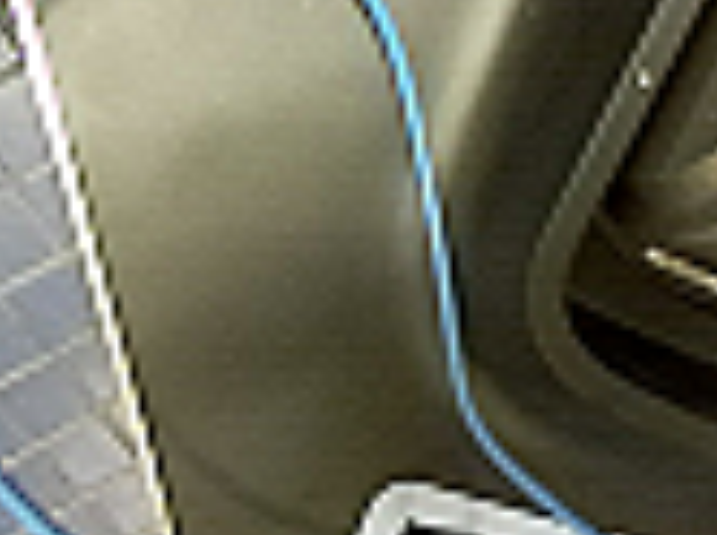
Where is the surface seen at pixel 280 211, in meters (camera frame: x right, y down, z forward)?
(-0.021, -0.015, 0.224)

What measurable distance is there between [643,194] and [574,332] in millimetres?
53

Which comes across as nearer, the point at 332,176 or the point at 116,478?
the point at 332,176

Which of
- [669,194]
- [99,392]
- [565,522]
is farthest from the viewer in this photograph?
[99,392]

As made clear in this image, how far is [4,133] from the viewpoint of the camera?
54.8 cm

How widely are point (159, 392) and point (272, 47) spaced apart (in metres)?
0.101

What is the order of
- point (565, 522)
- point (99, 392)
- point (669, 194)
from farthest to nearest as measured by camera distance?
point (99, 392) > point (565, 522) > point (669, 194)

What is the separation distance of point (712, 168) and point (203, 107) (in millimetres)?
131

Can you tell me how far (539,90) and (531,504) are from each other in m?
0.132

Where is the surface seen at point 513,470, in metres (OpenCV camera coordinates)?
(0.045, 0.059, 0.219)

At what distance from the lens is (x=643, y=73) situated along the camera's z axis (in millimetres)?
192

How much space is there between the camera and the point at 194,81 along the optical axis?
0.705 ft

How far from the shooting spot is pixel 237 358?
0.230m

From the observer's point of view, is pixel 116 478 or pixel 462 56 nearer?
pixel 462 56

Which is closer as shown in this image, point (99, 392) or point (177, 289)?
point (177, 289)

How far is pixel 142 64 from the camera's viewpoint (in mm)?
213

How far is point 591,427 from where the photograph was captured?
24.6cm

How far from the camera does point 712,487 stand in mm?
258

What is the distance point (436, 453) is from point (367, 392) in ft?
0.101

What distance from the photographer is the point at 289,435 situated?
0.777 feet

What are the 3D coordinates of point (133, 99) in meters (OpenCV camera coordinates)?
(-0.057, -0.043, 0.214)

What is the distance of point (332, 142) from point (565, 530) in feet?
0.484

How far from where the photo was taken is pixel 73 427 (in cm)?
60.3
